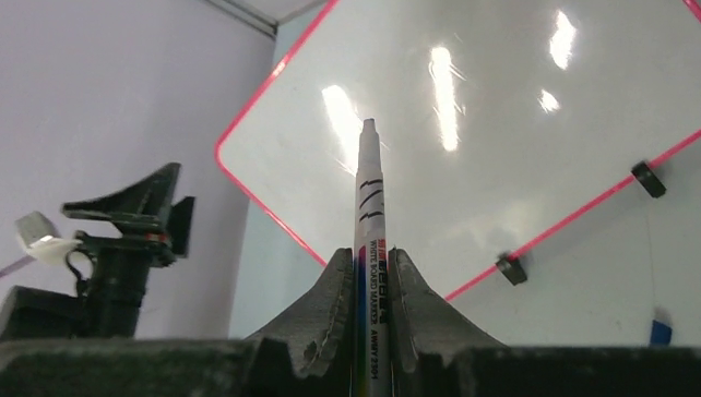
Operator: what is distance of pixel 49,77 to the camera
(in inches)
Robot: 29 in
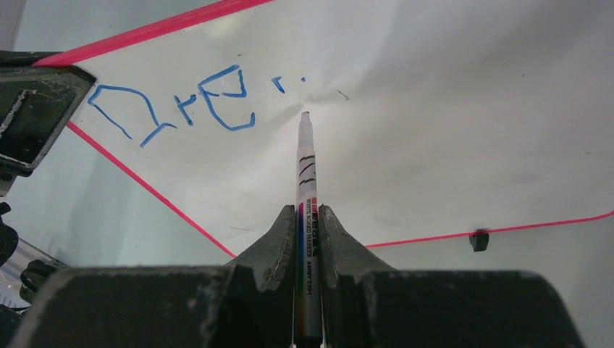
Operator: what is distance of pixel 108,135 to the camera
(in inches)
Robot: 9 in
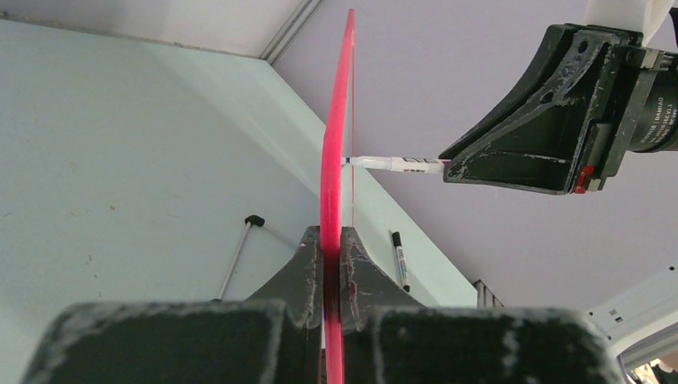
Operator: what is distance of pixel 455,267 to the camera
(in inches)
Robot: 34 in
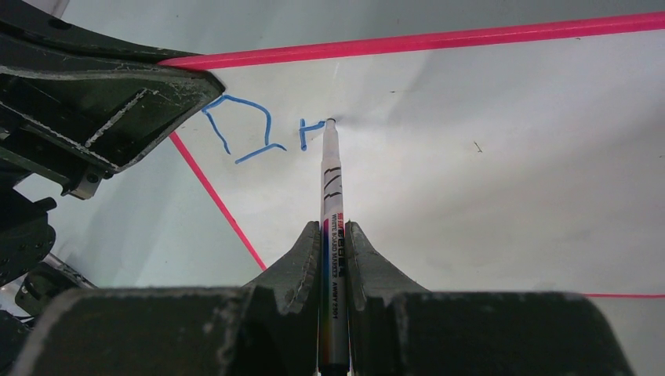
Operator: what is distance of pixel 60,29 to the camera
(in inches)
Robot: 7 in
